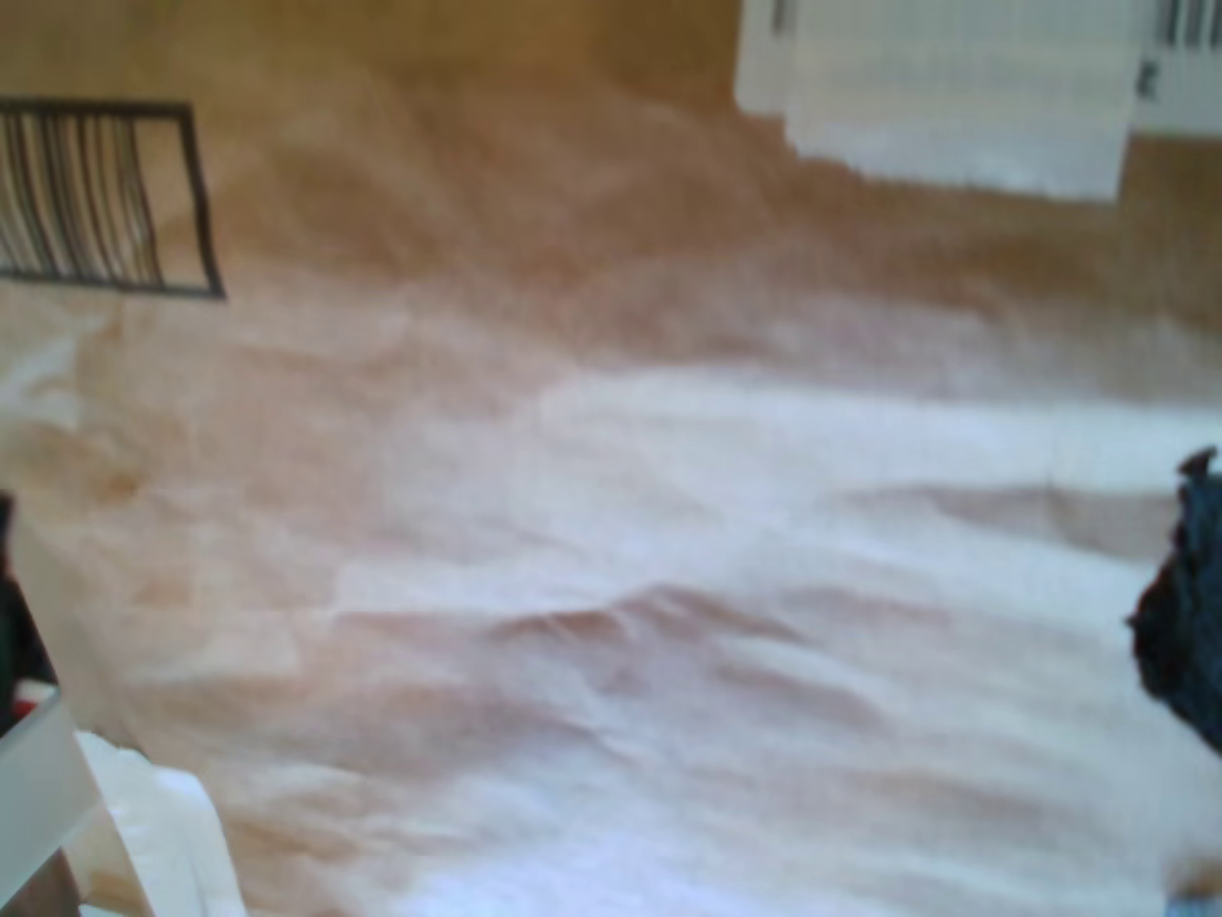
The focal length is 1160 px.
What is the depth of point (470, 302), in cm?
21.4
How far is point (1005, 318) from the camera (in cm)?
18.7
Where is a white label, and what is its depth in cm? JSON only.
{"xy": [955, 85], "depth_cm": 17.6}
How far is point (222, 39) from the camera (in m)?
0.21
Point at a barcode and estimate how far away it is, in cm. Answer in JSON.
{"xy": [96, 199], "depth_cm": 22.8}
